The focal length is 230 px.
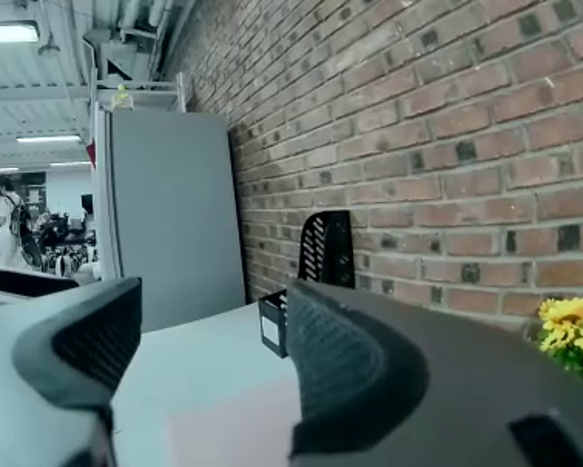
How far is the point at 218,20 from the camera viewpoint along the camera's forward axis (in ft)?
2.770

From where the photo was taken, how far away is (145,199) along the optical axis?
2.315 ft

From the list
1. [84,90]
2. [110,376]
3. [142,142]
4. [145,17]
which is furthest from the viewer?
[84,90]

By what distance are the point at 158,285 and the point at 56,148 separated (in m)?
4.125

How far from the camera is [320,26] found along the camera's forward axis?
52.3 centimetres

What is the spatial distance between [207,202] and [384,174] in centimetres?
63.5

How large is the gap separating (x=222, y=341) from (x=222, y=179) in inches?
23.68

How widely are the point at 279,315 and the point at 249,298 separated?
66.6cm

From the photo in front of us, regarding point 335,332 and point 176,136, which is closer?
point 335,332

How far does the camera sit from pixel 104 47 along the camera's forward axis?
109.4 centimetres

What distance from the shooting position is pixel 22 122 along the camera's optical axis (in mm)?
1827

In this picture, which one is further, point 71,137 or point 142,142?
point 71,137

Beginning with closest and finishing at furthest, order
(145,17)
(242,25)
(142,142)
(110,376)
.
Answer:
(110,376)
(142,142)
(242,25)
(145,17)

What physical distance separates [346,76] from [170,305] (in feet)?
3.131

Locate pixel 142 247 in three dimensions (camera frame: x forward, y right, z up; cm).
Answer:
(71.9, -51.0, -7.3)

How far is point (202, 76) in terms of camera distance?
3.561 feet

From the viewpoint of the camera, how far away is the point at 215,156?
0.872m

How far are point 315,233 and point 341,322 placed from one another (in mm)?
608

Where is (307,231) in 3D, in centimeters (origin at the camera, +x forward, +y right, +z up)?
(66.6, 4.4, 0.4)

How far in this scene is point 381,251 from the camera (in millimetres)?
612

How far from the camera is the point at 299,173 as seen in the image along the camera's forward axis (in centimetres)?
75.1

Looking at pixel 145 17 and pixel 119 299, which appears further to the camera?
pixel 145 17

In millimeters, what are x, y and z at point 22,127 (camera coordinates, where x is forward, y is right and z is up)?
(1866, -4335, 1504)
